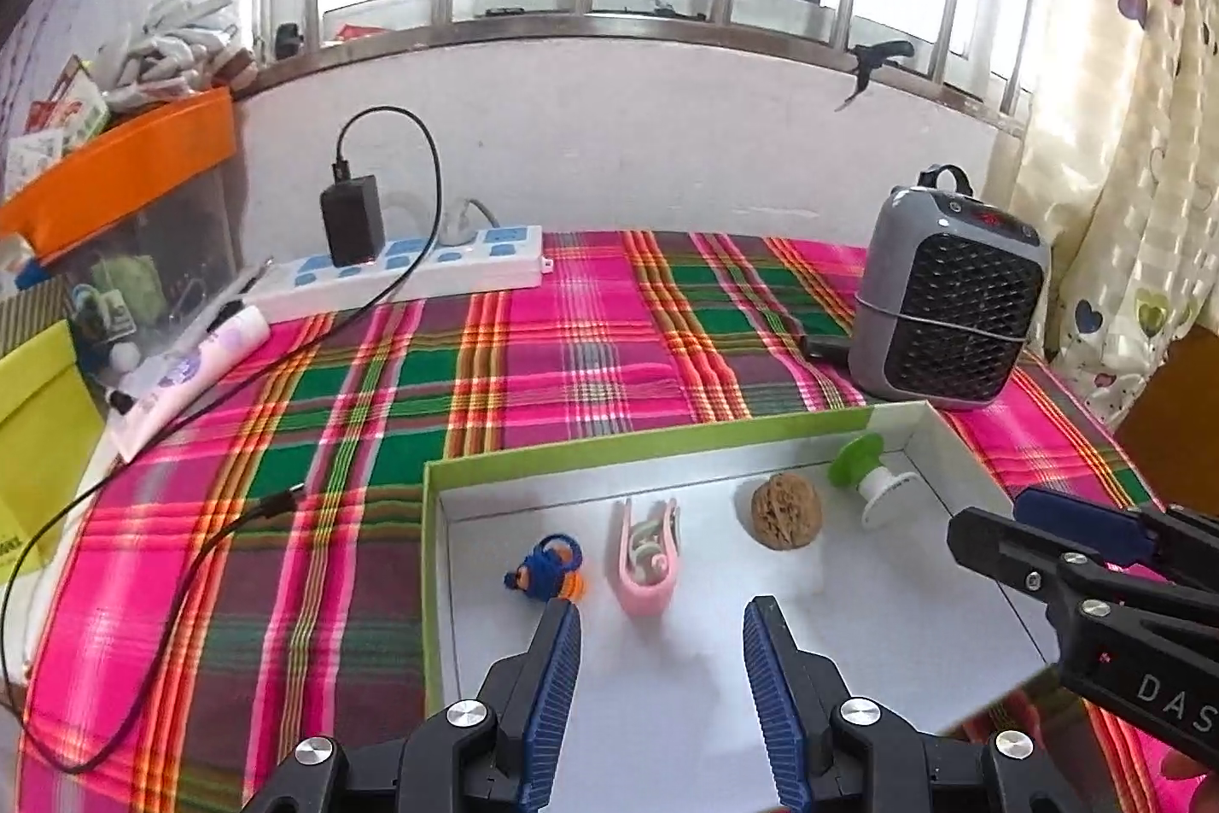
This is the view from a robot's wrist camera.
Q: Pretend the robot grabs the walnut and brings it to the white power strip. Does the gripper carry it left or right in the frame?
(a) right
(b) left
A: (b)
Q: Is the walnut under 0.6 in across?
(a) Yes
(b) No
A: (b)
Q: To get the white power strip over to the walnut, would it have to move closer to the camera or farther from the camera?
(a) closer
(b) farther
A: (a)
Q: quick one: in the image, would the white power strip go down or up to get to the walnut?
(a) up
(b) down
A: (b)
